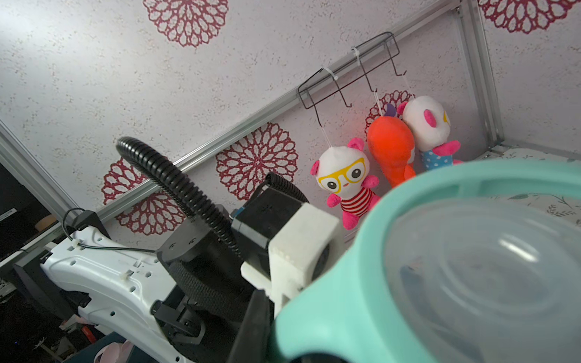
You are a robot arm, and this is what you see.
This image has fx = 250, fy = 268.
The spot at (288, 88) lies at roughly 0.57 metres from the camera.
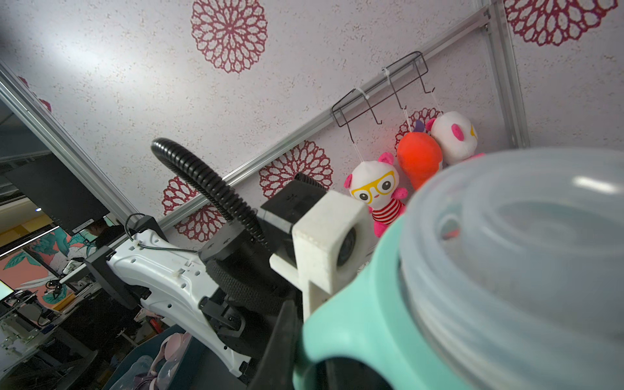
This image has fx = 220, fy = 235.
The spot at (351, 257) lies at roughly 0.09 metres from the camera.
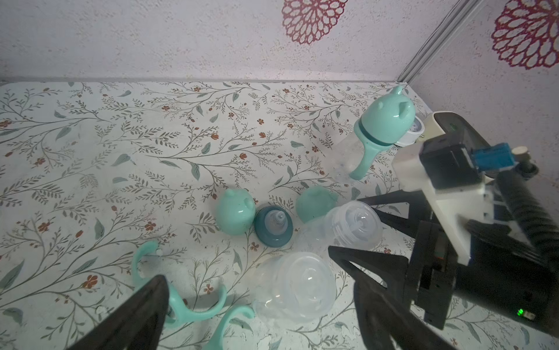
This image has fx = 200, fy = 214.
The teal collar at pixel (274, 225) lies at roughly 0.31 metres from the camera.
